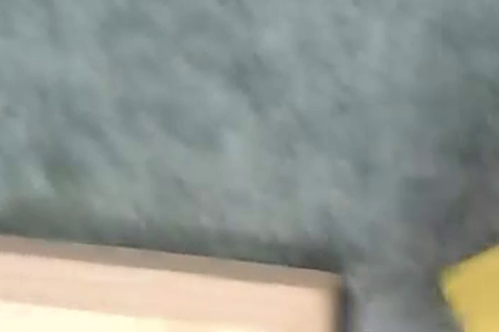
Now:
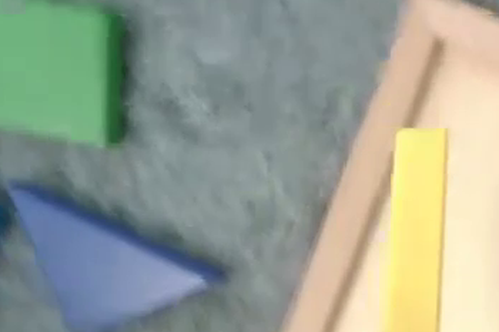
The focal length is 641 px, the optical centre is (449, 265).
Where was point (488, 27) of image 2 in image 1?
out of view
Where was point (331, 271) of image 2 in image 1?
out of view
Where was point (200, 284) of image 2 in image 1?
out of view
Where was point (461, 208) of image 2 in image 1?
out of view
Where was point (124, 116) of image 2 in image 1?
out of view
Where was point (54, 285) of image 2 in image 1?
out of view
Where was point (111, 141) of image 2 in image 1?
out of view
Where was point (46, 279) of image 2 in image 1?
out of view
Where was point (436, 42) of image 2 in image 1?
out of view
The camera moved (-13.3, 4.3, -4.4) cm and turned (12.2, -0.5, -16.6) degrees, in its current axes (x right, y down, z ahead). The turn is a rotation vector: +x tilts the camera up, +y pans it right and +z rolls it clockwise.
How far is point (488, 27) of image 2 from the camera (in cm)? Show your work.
Match in image 1: out of view, so can't triangulate
Estimated depth ≈ 17.2 cm
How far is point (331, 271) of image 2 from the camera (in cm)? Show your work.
Match in image 1: out of view, so can't triangulate
Estimated depth ≈ 18.4 cm
